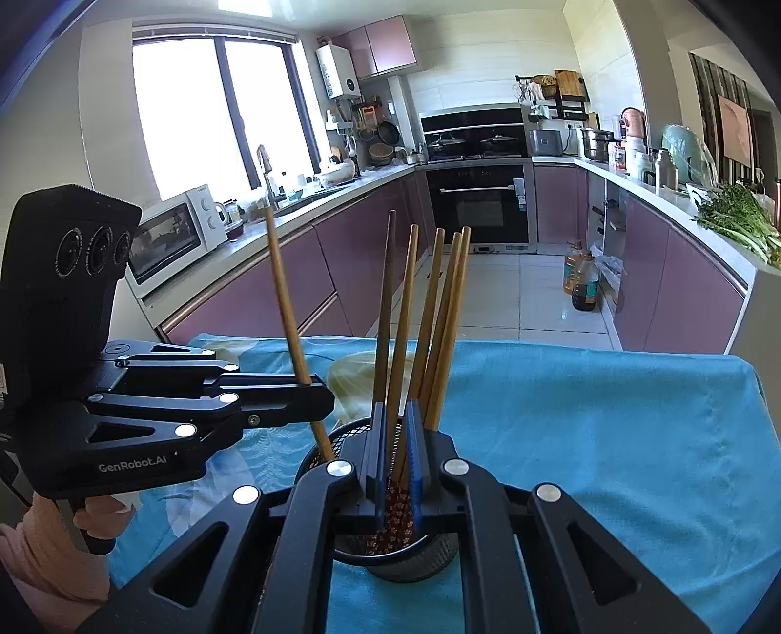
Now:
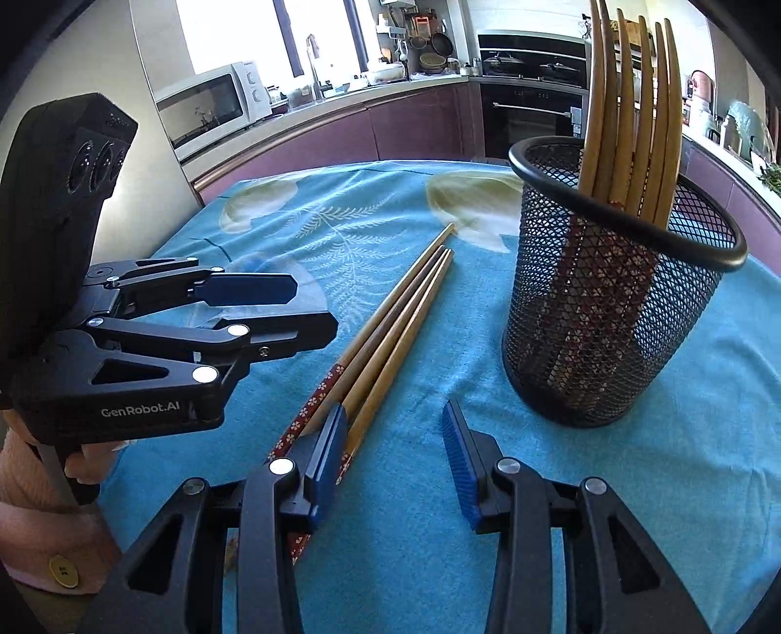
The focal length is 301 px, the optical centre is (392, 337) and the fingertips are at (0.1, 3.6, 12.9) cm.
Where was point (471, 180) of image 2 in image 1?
[361, 367]
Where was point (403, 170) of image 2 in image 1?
[314, 355]
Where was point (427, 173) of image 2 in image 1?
[330, 359]
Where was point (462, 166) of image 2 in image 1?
[359, 343]
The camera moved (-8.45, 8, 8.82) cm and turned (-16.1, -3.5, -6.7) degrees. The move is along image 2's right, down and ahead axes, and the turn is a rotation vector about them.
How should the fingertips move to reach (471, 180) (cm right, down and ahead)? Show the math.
In image 1: (361, 367)
Lens distortion: too large to triangulate
Estimated depth ≈ 24.4 cm
Right of the camera ≈ 7.3 cm
Down from the camera ≈ -14.5 cm
Offset = (right, down, depth) - fingertips = (7.3, -14.5, 24.4) - (0.1, 3.6, 12.9) = (7.2, -18.1, 11.5) cm
Would the fingertips close on that exact spot? no
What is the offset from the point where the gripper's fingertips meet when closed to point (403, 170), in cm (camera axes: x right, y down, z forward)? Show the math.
In image 1: (314, 355)
Lens distortion: too large to triangulate
Estimated depth ≈ 27.9 cm
Right of the camera ≈ 1.1 cm
Down from the camera ≈ -17.4 cm
Offset = (right, down, depth) - fingertips = (1.1, -17.4, 27.9) - (0.1, 3.6, 12.9) = (1.0, -21.0, 15.0) cm
Would the fingertips close on that exact spot? no
